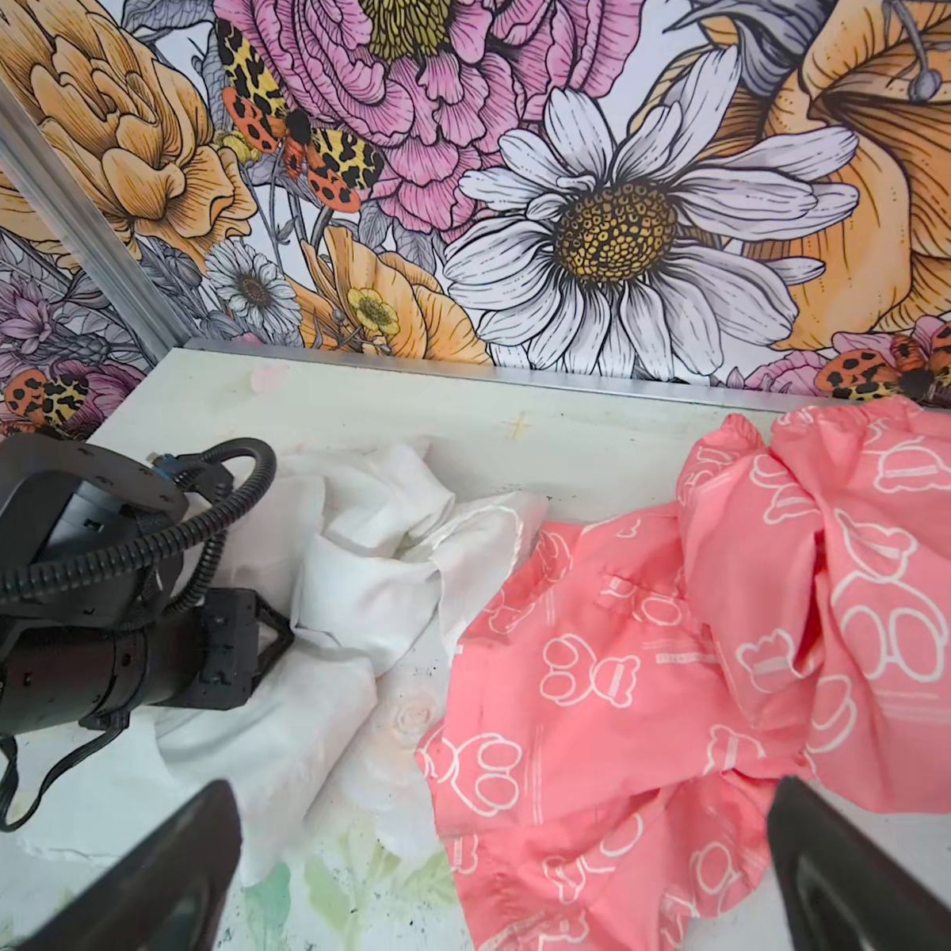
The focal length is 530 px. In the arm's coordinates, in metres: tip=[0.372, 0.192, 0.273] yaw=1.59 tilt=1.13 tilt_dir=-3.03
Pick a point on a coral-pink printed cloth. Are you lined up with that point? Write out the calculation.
Coral-pink printed cloth: pixel (810, 622)
Where the gripper would land, going straight down: (586, 893)
Error right in the picture: about 0.110 m
Error up in the picture: about 0.080 m
Picture right, in the arm's axes = (cos(yaw), sin(yaw)) = (cos(1.59), sin(1.59)) = (-0.019, 1.000)
Picture up, in the arm's axes = (-sin(yaw), cos(yaw)) = (-1.000, -0.019)
Move = error right * picture right + error up * picture up = 0.110 * (-0.019, 1.000) + 0.080 * (-1.000, -0.019) = (-0.082, 0.108) m
Target = tip + move = (0.372, 0.192) + (-0.082, 0.108) = (0.290, 0.300) m
Distance to move = sqrt((-0.082)^2 + 0.108^2) = 0.136 m
Lined up (within 0.02 m)? 0.136 >= 0.02, so no
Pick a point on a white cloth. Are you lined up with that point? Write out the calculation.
White cloth: pixel (360, 549)
Where the gripper would land, going straight down: (586, 893)
Error right in the picture: about -0.147 m
Error up in the picture: about 0.202 m
Picture right, in the arm's axes = (cos(yaw), sin(yaw)) = (cos(1.59), sin(1.59)) = (-0.019, 1.000)
Picture up, in the arm's axes = (-sin(yaw), cos(yaw)) = (-1.000, -0.019)
Move = error right * picture right + error up * picture up = -0.147 * (-0.019, 1.000) + 0.202 * (-1.000, -0.019) = (-0.199, -0.151) m
Target = tip + move = (0.372, 0.192) + (-0.199, -0.151) = (0.173, 0.041) m
Distance to move = sqrt((-0.199)^2 + (-0.151)^2) = 0.250 m
Lined up (within 0.02 m)? 0.250 >= 0.02, so no
